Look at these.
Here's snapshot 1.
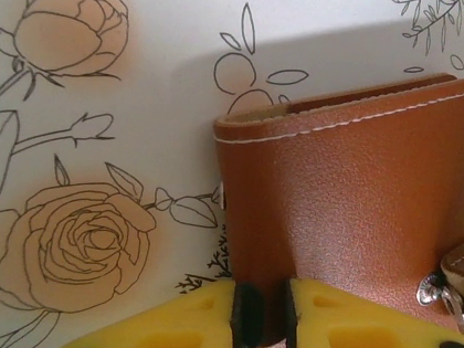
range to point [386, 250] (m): 0.099
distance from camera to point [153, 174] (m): 0.087
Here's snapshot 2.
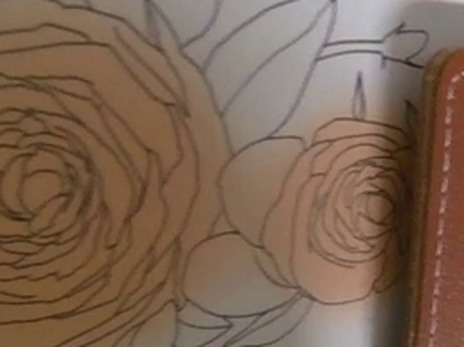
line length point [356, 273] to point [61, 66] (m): 0.048
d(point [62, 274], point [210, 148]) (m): 0.022
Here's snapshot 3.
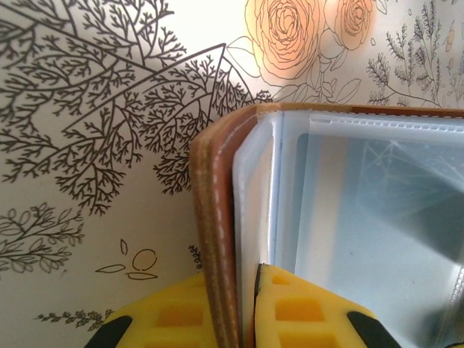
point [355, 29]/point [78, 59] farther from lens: point [355, 29]
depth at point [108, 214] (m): 0.076
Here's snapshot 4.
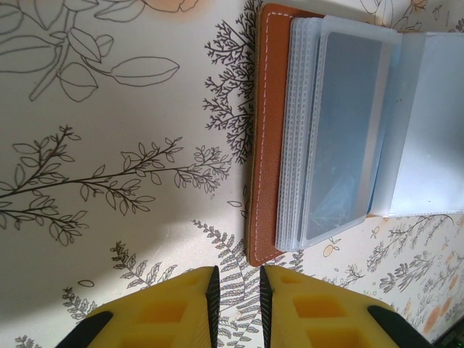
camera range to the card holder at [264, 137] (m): 0.105
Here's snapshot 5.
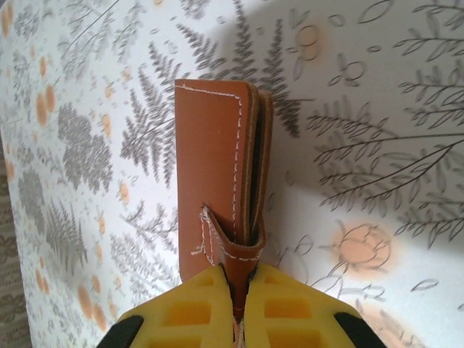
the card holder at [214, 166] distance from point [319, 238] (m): 0.056
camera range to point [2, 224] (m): 0.613
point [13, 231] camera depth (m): 0.630
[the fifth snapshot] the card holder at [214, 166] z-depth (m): 0.094
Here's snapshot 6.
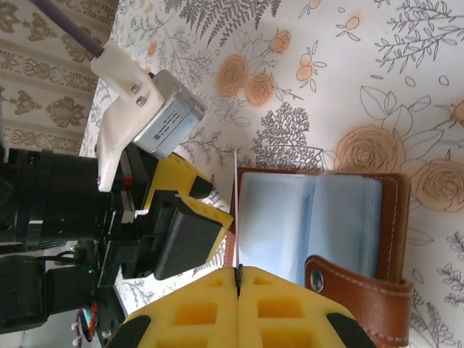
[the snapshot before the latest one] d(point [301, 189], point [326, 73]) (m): 0.047
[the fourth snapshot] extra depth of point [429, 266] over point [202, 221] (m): 0.174
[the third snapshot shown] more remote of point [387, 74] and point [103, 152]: point [387, 74]
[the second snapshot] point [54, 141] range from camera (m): 0.075
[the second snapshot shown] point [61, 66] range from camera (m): 0.074
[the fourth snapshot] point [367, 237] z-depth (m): 0.192
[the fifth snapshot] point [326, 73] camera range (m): 0.106
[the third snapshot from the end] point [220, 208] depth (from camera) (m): 0.114
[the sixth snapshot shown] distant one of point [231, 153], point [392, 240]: point [231, 153]
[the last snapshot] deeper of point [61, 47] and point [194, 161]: point [61, 47]
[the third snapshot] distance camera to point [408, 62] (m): 0.162
